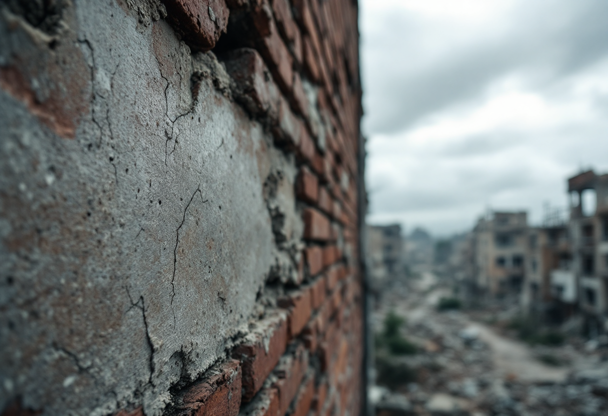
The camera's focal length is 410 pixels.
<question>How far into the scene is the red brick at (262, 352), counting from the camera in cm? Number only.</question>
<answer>60.7</answer>
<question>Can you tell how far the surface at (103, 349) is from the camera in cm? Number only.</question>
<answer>55.0</answer>
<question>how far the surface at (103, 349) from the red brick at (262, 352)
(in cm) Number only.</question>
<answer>21.6</answer>
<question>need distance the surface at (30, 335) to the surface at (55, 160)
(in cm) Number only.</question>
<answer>23.2</answer>
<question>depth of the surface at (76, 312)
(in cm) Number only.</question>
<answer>54.4</answer>
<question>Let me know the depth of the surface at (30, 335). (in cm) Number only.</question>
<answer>53.7</answer>
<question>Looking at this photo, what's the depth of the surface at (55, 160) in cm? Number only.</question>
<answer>54.2</answer>
